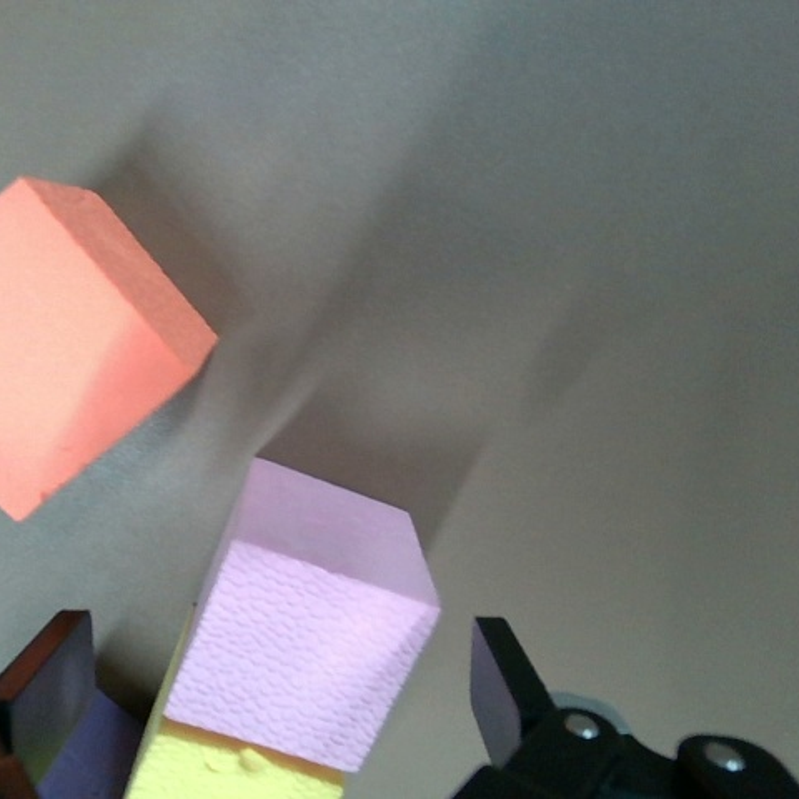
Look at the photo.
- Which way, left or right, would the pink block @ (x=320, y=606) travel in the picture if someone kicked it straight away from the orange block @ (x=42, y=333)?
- Right
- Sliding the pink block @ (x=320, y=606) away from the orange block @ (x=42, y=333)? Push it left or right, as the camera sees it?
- Right
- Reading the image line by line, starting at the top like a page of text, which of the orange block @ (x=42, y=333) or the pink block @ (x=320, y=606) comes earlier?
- The orange block
